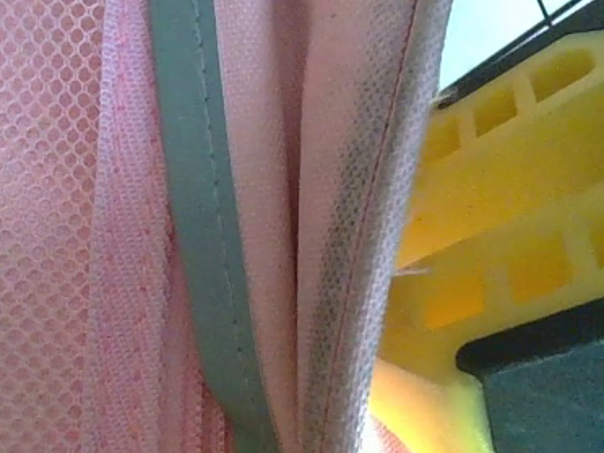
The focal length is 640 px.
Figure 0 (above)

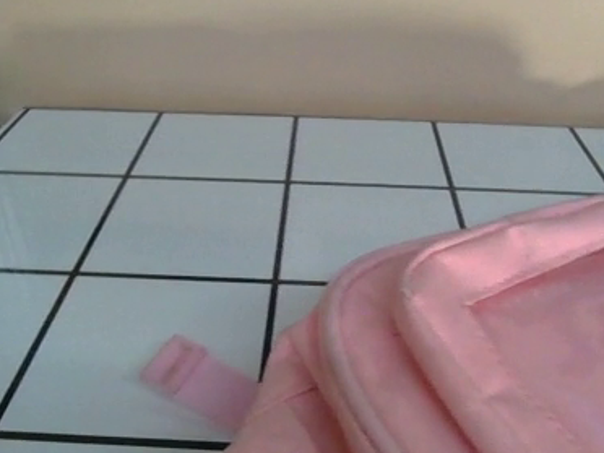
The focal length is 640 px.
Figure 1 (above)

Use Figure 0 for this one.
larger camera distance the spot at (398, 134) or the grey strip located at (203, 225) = grey strip located at (203, 225)
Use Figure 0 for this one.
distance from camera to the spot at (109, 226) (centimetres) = 11
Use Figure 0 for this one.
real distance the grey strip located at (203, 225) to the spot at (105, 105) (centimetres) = 3
